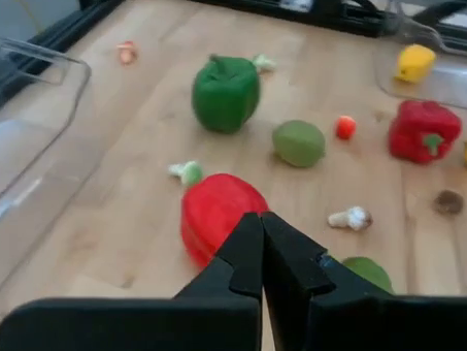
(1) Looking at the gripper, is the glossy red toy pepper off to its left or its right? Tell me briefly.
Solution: Looks like left.
